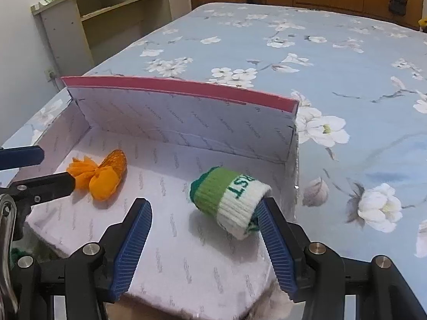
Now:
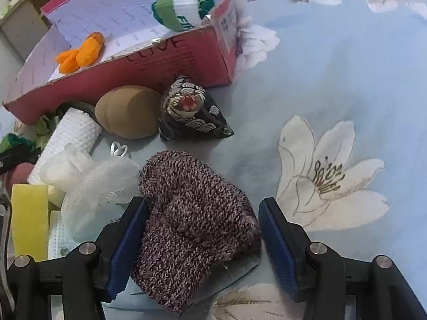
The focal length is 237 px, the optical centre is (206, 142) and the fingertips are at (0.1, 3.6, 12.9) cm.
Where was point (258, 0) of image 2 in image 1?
[316, 207]
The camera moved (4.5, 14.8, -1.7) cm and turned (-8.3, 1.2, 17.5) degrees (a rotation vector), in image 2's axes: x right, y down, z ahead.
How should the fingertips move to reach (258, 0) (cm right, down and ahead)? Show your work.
Match in image 1: (316, 207)
Lens distortion: too large to triangulate
Depth ≈ 21.3 cm
Right of the camera ≈ 5.5 cm
Down from the camera ≈ -14.9 cm
From the fingertips = (right, down, depth) − fingertips = (5.5, -14.9, 21.3) − (0.1, 3.6, 12.9) = (5.4, -18.5, 8.4) cm
Is that point where the fingertips would close? no
